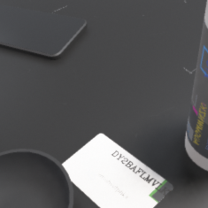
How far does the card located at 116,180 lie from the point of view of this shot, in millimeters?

258 mm.

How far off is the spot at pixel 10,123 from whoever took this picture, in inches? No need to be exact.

13 in.

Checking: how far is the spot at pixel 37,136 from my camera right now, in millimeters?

304 mm.

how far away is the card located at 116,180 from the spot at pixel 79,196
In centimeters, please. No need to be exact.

3 cm.

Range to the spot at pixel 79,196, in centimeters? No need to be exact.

25 cm.

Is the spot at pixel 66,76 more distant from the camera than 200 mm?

Yep.

